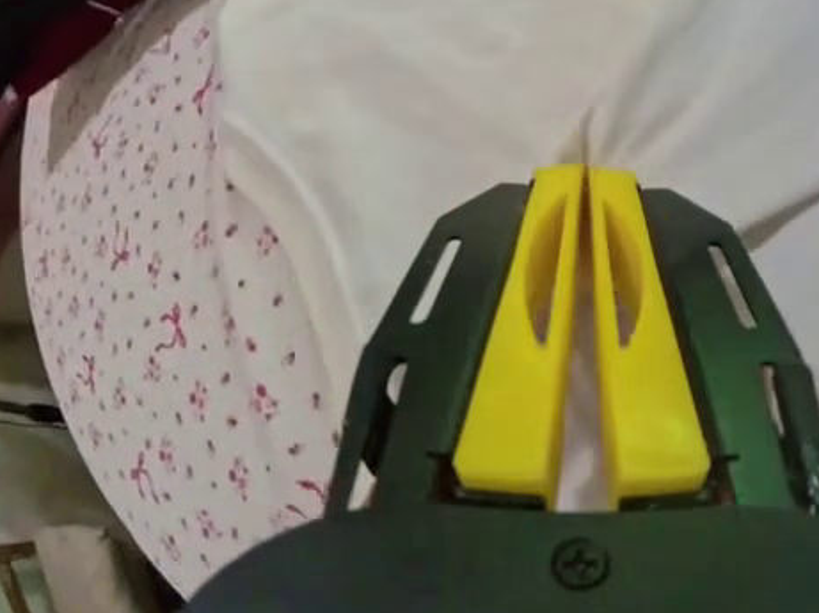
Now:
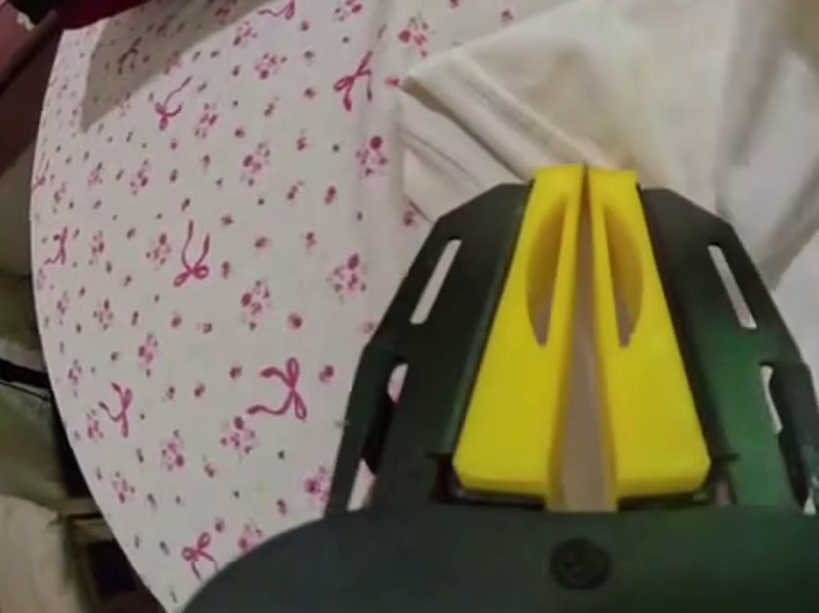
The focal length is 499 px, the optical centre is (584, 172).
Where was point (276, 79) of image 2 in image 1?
[161, 104]
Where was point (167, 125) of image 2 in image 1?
[100, 155]
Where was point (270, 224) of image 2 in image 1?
[161, 211]
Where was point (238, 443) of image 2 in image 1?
[154, 377]
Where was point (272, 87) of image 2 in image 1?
[160, 112]
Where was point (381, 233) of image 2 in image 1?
[217, 201]
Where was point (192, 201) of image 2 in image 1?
[118, 207]
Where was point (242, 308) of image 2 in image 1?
[149, 276]
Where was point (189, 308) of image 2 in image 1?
[121, 285]
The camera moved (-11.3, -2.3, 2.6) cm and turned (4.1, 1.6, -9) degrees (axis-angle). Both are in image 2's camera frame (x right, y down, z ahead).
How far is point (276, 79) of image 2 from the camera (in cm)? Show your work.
In image 1: (161, 104)
Lens distortion: too large to triangulate
Depth by eye ≈ 21.1 cm
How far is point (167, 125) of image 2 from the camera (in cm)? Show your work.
In image 1: (100, 155)
Lens distortion: too large to triangulate
Depth by eye ≈ 21.2 cm
